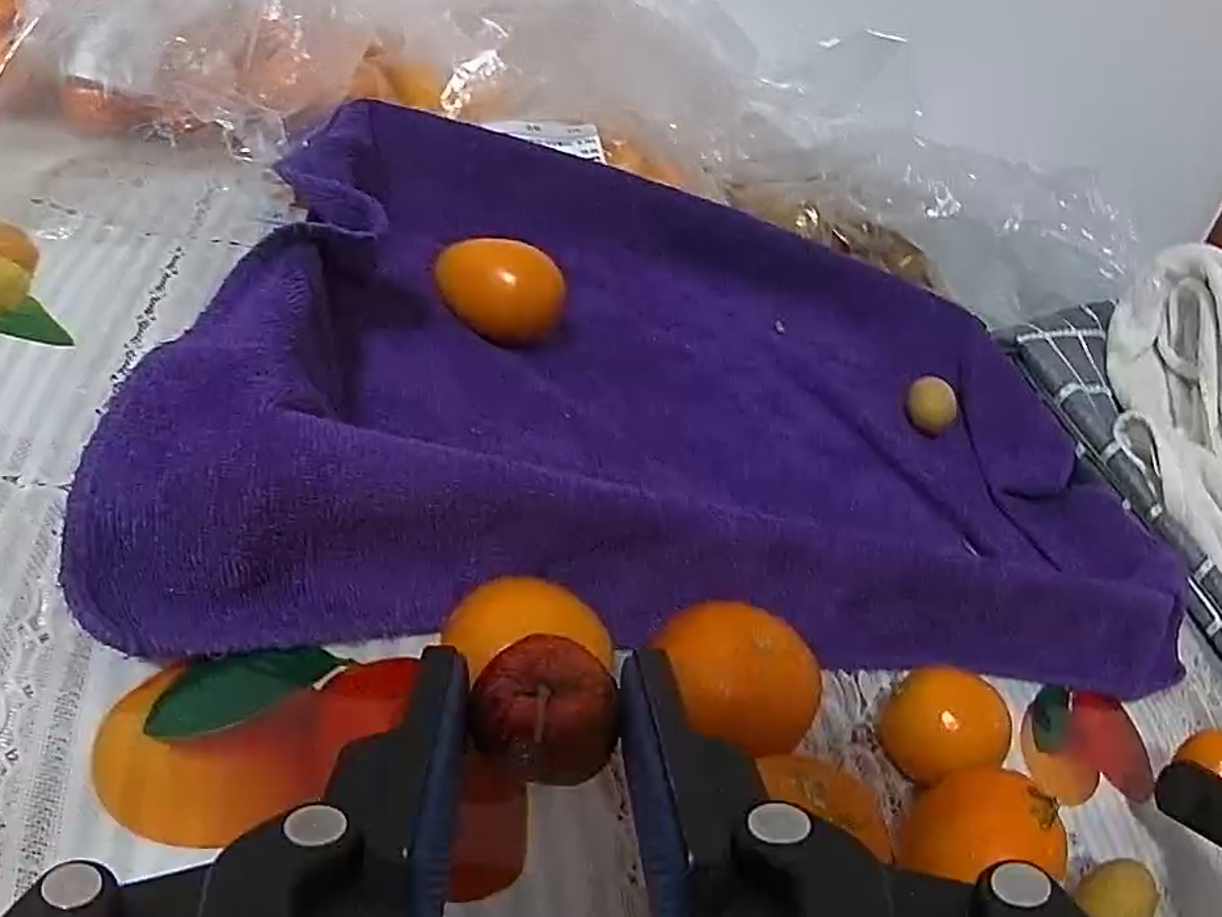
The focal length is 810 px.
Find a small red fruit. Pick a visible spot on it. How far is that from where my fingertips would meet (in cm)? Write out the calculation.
Where the fingertips would meet: at (541, 676), depth ≈ 13.1 cm
Small red fruit: at (543, 707), depth ≈ 10.6 cm
Forward = object depth − fingertip depth = 10.6 − 13.1 = -2.5 cm
Right of the fingertips ≈ 0.0 cm
Down from the fingertips ≈ -0.2 cm
Total distance = √(forward² + right² + down²) = √((-2.5)² + 0.0² + (-0.2)²) = 2.5 cm
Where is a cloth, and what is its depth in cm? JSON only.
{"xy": [1192, 341], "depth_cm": 37.8}
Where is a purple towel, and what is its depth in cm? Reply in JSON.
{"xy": [325, 459], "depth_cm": 14.4}
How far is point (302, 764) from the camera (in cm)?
13.6
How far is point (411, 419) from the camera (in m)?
0.212
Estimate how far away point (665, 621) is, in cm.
18.0
